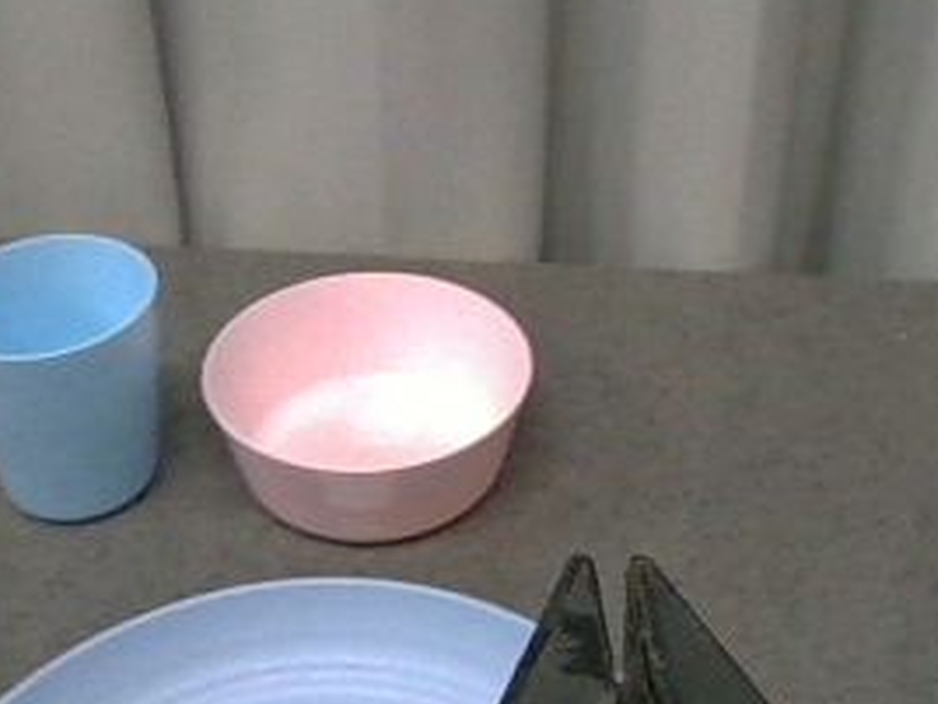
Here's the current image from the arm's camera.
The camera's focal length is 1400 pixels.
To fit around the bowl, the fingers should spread 4.4 inches.
